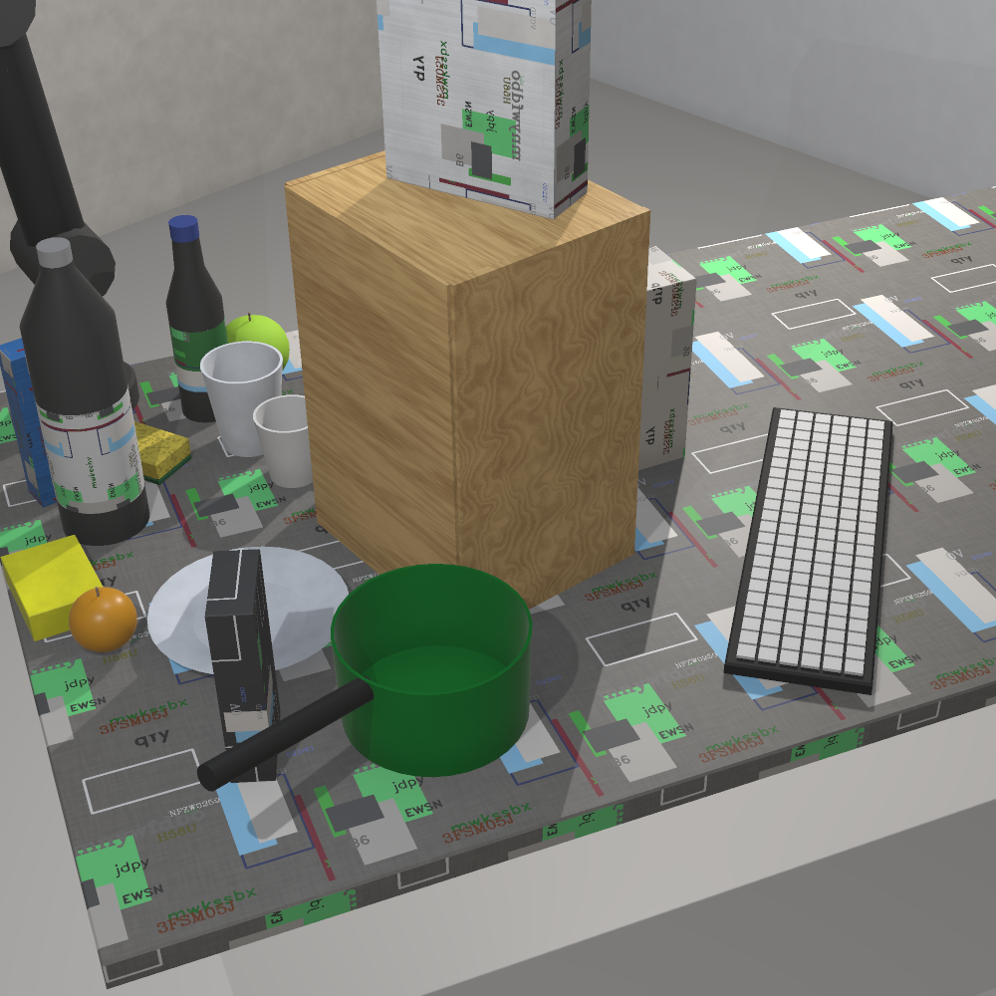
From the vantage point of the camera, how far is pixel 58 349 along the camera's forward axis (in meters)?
1.47

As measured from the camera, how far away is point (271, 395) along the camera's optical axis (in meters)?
1.69

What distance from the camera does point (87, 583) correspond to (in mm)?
1505

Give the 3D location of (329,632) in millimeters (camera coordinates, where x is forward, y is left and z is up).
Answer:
(1467, 154, -124)

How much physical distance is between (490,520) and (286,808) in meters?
0.31

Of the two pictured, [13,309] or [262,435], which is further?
[13,309]

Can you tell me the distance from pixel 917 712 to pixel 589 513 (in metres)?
0.35

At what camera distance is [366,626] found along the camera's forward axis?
1419 millimetres

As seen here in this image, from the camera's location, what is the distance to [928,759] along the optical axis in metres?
2.62

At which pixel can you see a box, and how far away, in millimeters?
(242,652), 1253 millimeters

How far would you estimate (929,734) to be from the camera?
266.7 centimetres

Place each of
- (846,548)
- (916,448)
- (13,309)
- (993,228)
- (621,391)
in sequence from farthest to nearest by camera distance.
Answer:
(13,309) → (993,228) → (916,448) → (846,548) → (621,391)

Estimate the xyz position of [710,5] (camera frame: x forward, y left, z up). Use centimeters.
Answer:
(458.2, -60.8, 140.8)

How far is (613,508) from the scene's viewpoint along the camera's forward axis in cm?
152.4

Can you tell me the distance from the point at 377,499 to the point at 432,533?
8.7cm

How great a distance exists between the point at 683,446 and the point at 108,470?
1.955 ft

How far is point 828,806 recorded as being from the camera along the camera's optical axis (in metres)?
2.54

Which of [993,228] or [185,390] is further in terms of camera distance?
[993,228]
